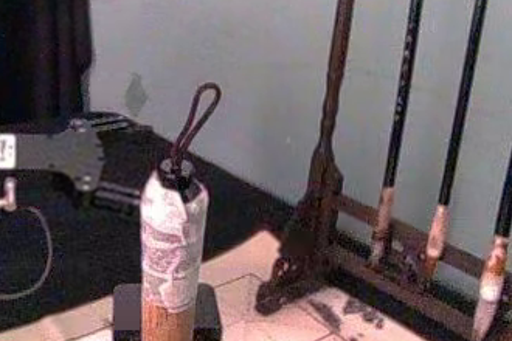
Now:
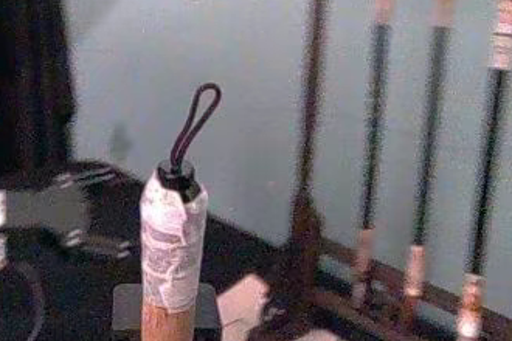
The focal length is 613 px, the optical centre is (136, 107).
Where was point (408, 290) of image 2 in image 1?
[429, 251]
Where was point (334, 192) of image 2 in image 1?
[358, 149]
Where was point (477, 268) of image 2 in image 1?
[502, 231]
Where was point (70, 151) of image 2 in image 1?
[85, 99]
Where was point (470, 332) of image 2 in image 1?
[491, 295]
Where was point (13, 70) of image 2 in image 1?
[32, 14]
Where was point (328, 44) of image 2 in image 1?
out of view
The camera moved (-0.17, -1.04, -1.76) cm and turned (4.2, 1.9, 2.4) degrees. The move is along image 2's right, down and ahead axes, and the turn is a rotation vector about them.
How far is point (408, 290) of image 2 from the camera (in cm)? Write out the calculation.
Match in image 1: (429, 251)
Lens distortion: small
With the camera's turn undone = (429, 251) rotated by (-4.2, -1.9, -2.4) degrees = (416, 285)
Parallax in x = 416 - 408 = 8 px, too small to triangulate
Estimated depth ≈ 43.6 cm
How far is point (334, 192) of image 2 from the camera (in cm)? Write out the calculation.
Match in image 1: (358, 149)
Lens distortion: small
With the camera's turn undone = (358, 149) rotated by (-4.2, -1.9, -2.4) degrees = (339, 185)
Parallax in y = 185 - 192 = -7 px, too small to triangulate
Estimated depth ≈ 65.6 cm
